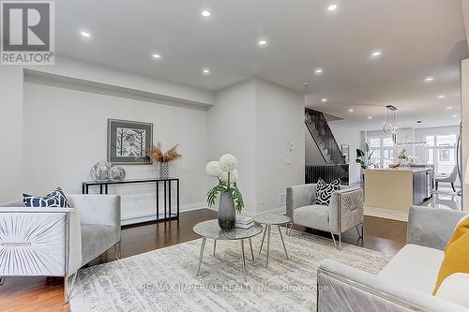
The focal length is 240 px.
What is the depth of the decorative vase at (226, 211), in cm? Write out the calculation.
Opposite edges: (226, 191), (226, 231)
Actual size ≈ 41.7 cm
Size in the image = 231 - 191 = 40 px
Distance = focal length · actual size / size in the image = 240 · 41.7 / 40 = 250.2 cm
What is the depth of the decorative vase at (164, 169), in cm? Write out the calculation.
Opposite edges: (164, 161), (164, 179)
Actual size ≈ 36.5 cm
Size in the image = 179 - 161 = 18 px
Distance = focal length · actual size / size in the image = 240 · 36.5 / 18 = 486.7 cm
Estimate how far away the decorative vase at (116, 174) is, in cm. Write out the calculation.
Opposite edges: (108, 173), (125, 173)
Actual size ≈ 31.2 cm
Size in the image = 125 - 108 = 17 px
Distance = focal length · actual size / size in the image = 240 · 31.2 / 17 = 440.5 cm
